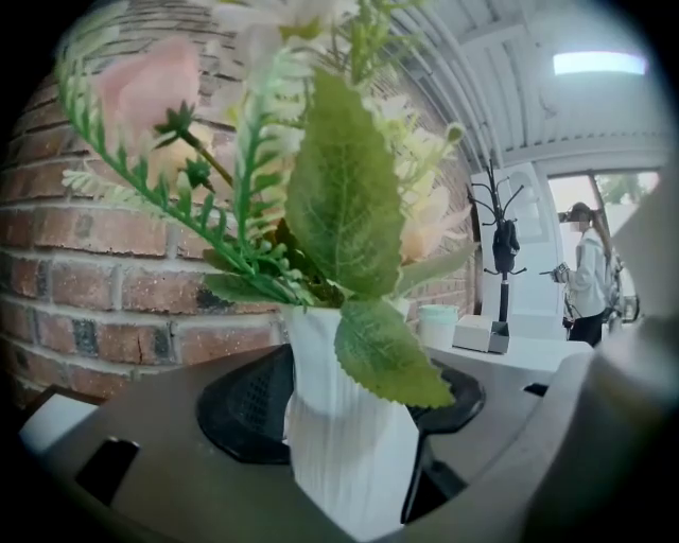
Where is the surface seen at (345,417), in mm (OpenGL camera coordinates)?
(2, -76, -65)

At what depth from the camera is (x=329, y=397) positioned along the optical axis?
2.62 inches

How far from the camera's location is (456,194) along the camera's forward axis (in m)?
0.79

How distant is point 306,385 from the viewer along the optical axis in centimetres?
7.2

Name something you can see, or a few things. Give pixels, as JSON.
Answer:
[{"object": "ribbed white vase", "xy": [340, 455]}]

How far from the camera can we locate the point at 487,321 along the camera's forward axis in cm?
51.0

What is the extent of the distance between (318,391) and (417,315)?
0.41 meters

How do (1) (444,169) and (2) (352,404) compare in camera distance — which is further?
(1) (444,169)

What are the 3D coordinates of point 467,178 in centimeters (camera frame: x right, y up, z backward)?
(124.5, 91.0, -121.2)

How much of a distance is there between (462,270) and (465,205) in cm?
56.1

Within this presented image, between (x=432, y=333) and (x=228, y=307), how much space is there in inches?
14.11

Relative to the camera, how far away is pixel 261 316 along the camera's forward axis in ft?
0.58

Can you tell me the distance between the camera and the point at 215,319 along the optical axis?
0.15 meters

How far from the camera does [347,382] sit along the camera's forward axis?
0.213 feet

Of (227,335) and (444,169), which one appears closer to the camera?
(227,335)

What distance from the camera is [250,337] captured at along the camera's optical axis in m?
0.17

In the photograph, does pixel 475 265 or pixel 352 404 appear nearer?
pixel 352 404
